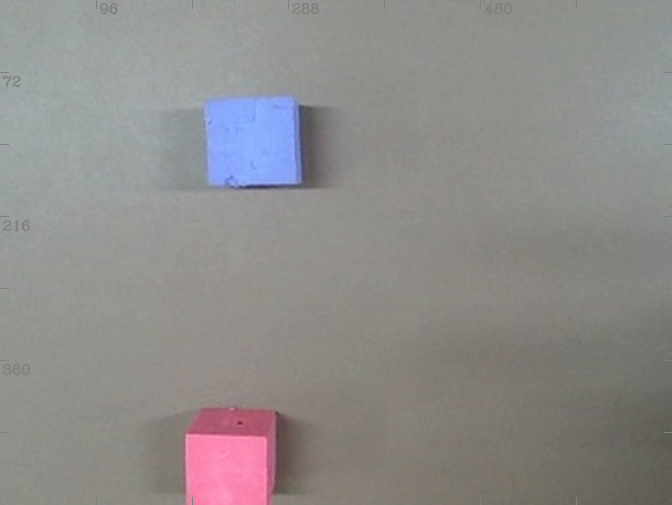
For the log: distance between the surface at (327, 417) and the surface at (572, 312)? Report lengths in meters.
0.207m

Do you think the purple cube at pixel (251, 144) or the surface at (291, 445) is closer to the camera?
the purple cube at pixel (251, 144)

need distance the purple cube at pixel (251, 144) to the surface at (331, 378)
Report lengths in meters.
0.196m

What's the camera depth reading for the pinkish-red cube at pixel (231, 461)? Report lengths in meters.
0.561m

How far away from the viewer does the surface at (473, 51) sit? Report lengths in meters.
0.584m

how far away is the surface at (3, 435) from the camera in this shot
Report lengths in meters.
0.623m

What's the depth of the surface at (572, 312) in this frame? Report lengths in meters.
0.603m

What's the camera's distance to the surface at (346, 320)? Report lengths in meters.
0.608m

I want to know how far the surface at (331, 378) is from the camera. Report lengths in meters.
0.613m

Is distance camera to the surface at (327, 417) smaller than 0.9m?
yes

